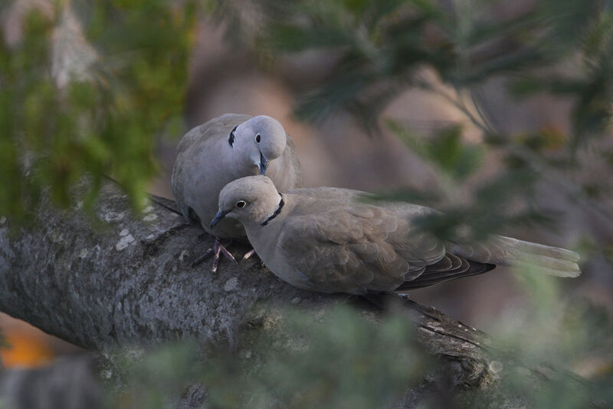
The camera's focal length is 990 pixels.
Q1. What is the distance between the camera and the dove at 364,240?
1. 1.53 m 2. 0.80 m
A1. 2.

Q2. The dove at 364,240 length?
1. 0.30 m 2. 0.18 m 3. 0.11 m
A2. 1.

